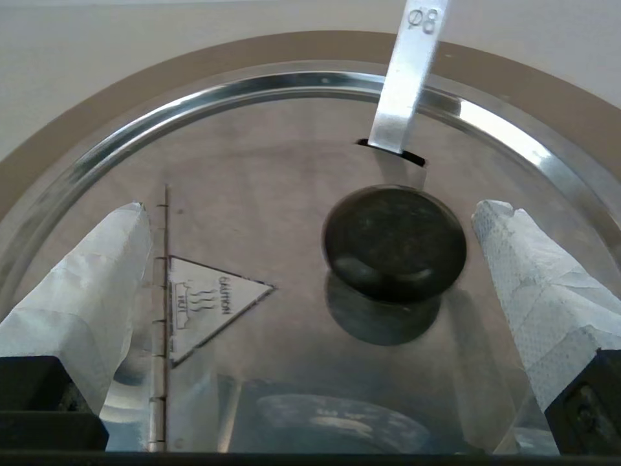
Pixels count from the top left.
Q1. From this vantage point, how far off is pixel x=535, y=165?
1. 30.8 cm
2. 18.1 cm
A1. 2

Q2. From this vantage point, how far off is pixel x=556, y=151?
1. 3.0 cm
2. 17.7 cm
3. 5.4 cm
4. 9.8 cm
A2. 2

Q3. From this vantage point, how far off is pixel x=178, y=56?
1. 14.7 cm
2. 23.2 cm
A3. 2

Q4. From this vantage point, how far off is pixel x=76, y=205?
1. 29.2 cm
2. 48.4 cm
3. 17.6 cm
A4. 3

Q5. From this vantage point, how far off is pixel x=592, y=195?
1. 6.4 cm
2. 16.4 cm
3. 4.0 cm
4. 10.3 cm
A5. 2

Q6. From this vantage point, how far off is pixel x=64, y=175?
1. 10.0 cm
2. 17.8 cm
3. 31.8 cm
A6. 2

